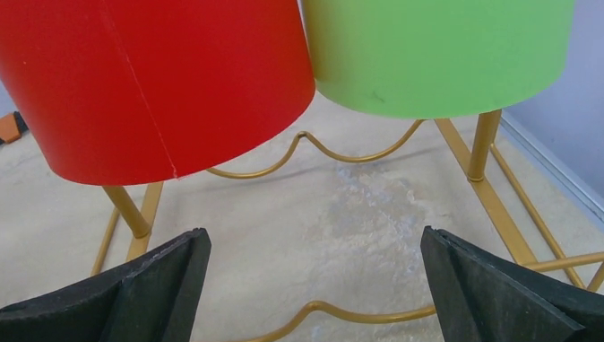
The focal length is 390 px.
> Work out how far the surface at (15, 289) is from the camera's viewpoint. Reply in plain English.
About 0.305 m.
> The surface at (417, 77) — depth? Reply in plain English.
Around 0.098 m.
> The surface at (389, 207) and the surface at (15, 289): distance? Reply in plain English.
Around 0.293 m.
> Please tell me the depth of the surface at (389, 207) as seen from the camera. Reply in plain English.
It's about 0.310 m away.
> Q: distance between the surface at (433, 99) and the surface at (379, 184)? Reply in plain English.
It comes to 0.233 m.
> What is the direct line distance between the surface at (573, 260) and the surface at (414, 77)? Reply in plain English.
Just about 0.177 m.
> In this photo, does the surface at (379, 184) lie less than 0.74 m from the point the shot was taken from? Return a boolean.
True
